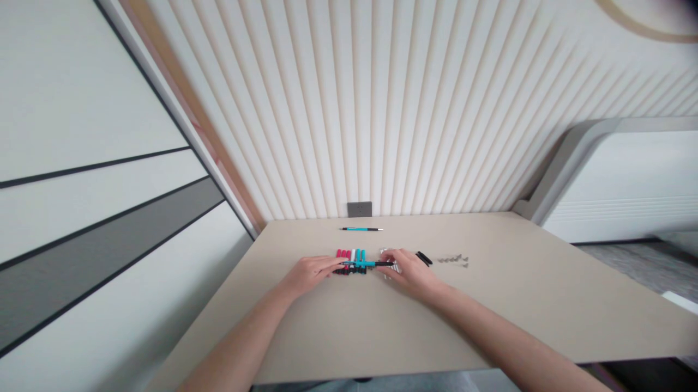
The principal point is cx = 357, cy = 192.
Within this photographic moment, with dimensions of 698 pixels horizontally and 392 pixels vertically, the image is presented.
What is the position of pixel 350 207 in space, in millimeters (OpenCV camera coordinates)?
(-25, 69, 619)

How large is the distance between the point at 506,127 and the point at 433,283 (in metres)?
0.56

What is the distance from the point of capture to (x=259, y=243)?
505 millimetres

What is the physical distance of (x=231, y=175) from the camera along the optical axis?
0.51 metres

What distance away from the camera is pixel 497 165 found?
21.79 inches

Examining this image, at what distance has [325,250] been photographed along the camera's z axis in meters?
0.49

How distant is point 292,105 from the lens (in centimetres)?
40.2

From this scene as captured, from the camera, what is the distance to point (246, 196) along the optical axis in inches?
22.43

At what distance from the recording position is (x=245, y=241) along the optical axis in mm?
608

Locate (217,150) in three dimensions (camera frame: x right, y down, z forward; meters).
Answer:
(-0.375, -0.150, 0.459)

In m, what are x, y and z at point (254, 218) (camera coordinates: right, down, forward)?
(-0.384, 0.127, 0.639)

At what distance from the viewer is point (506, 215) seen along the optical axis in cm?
67.3

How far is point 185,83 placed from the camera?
0.36m
